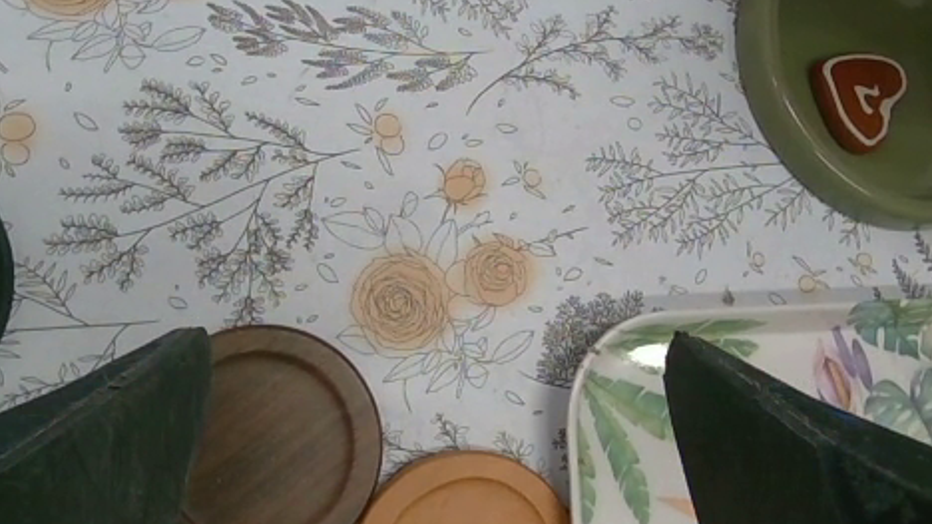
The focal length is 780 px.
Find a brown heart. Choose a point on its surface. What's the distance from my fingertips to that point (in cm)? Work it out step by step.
Where the fingertips would meet: at (439, 353), depth ~ 14.9 cm
Brown heart: at (857, 90), depth ~ 35.6 cm
Ahead = object depth - fingertip depth = 35.6 - 14.9 = 20.7 cm
Right of the fingertips ~ 19.0 cm
Down from the fingertips ~ -9.5 cm
Straight-line distance = sqrt(ahead**2 + right**2 + down**2) = sqrt(20.7**2 + 19.0**2 + (-9.5)**2) = 29.7 cm
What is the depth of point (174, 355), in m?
0.131
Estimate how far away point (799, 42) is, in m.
0.361
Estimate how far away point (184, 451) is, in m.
0.137
